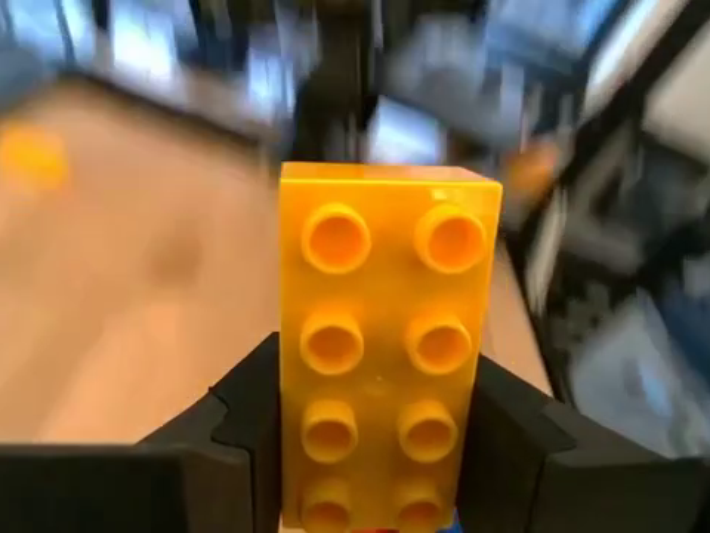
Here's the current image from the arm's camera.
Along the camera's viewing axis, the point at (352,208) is 2.8 in out.
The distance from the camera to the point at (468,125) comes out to 38.6 in.
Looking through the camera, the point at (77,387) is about 14.0 in away.
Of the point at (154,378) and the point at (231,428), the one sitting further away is the point at (154,378).
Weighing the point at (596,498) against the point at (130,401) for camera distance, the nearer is the point at (596,498).
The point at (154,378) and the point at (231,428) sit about 14.5 in from each other.
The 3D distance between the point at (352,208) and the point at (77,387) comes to 14.7 in.
